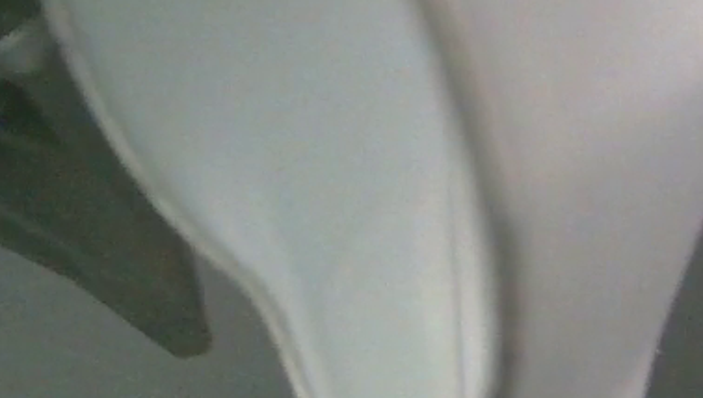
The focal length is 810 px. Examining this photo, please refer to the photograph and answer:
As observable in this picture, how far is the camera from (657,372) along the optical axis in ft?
1.167

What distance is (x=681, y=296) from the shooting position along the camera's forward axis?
0.383 metres

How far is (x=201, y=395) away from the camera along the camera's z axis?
0.374 meters

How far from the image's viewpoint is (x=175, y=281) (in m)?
0.177

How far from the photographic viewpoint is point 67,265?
0.576 feet

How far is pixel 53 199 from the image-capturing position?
16.9 cm
